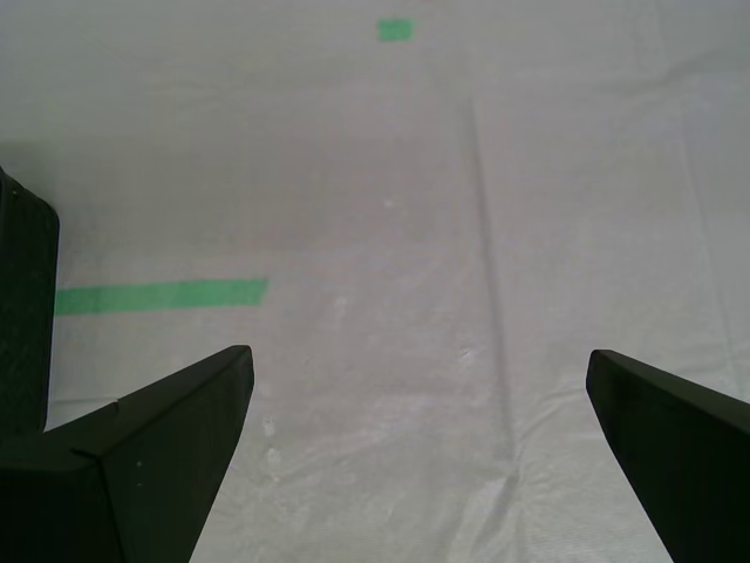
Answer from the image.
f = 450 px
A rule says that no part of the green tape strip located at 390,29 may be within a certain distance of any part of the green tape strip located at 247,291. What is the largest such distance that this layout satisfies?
21.5 cm
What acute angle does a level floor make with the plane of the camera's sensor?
12°
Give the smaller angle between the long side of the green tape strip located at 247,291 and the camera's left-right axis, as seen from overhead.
4°
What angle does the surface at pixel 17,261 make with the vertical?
3°
